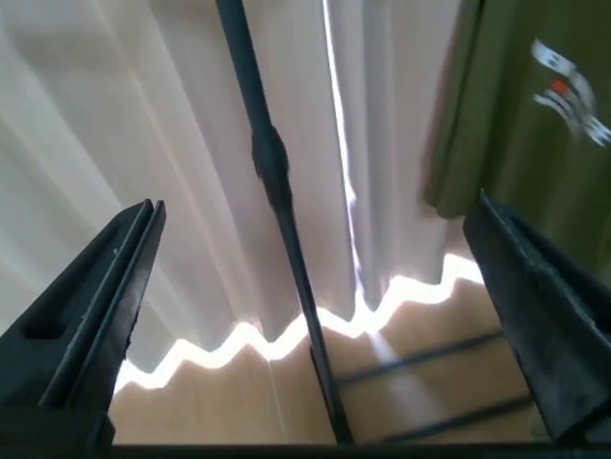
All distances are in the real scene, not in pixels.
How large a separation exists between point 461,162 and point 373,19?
0.762ft

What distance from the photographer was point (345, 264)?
85.0 cm

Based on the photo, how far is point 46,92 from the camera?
472 mm

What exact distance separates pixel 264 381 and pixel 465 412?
1.584 feet

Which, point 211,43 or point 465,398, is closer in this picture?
point 211,43

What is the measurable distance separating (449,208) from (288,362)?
0.619m

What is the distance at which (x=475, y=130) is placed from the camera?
0.573 meters

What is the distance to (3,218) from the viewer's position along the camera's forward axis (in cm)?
58.3

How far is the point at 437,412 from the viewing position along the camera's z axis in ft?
3.183

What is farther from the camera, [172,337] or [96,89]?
[172,337]

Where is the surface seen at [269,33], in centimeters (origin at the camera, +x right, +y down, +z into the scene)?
(-4.3, -22.5, 47.3)

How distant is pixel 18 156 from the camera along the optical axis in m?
0.515

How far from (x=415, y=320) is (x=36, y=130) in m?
0.955

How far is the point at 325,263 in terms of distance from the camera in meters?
0.837

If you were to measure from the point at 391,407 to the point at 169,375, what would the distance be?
0.582 metres

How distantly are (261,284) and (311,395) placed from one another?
1.108 feet

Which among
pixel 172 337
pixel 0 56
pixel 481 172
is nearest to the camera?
pixel 0 56

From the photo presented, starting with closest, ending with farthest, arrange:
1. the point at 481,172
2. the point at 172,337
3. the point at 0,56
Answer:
1. the point at 0,56
2. the point at 481,172
3. the point at 172,337

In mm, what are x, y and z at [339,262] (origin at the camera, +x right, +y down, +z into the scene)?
(65, 65, 839)

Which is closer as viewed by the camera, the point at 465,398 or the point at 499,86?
the point at 499,86

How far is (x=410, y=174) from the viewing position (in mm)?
758

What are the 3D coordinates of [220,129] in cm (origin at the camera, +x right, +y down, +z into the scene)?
(-12.1, -14.1, 57.8)

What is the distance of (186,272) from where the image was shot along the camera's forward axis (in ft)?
2.566
